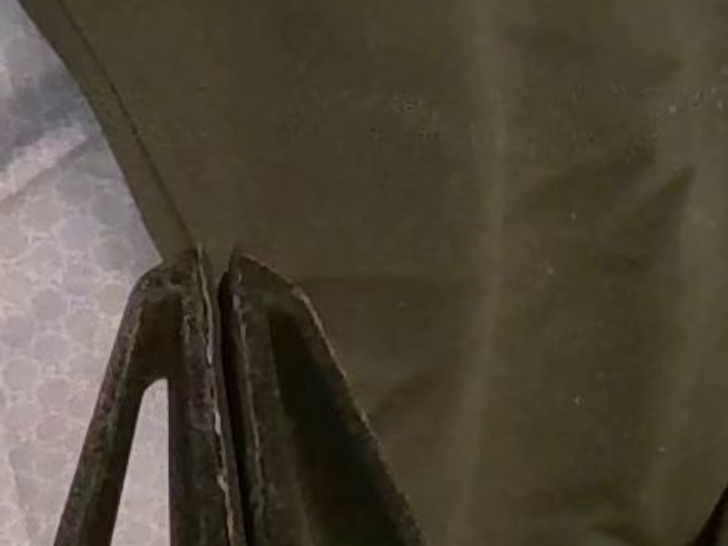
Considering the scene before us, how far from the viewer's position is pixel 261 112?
19.9 cm

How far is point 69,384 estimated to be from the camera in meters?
0.209

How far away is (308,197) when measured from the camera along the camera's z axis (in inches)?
8.08

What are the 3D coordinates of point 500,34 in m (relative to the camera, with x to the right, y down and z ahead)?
(0.025, -0.046, 0.225)

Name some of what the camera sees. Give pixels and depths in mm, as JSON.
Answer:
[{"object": "garment", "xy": [551, 129], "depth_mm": 238}]

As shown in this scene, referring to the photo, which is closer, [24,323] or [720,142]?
[24,323]

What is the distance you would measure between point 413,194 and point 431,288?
20 mm

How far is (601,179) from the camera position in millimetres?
248

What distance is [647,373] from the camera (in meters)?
0.268

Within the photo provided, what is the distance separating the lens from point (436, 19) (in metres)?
0.208

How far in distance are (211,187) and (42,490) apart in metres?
0.073

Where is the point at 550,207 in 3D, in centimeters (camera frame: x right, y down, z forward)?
(3.7, -1.4, 24.4)

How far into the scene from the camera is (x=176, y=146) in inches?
7.49

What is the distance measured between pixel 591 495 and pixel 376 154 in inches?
4.42

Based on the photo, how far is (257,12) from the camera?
19.5 cm
